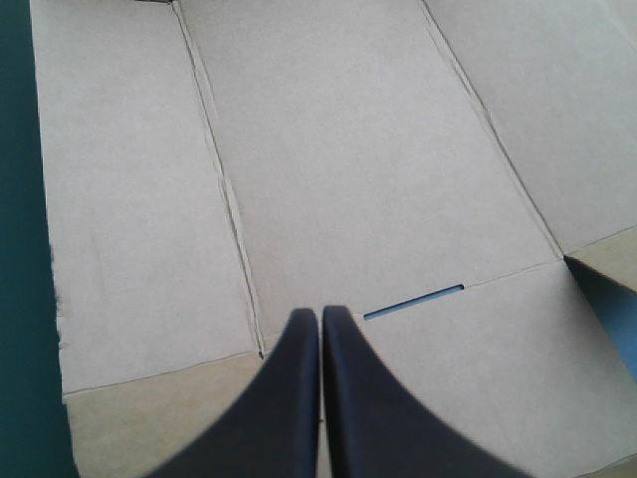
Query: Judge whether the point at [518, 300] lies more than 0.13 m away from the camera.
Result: yes
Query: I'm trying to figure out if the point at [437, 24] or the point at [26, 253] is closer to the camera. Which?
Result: the point at [26, 253]
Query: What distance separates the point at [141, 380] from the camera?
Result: approx. 0.245 m
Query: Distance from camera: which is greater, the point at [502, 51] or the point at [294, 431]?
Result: the point at [502, 51]
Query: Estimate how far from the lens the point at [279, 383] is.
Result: approx. 0.083 m
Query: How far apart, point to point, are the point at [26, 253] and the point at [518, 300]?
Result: approx. 0.291 m
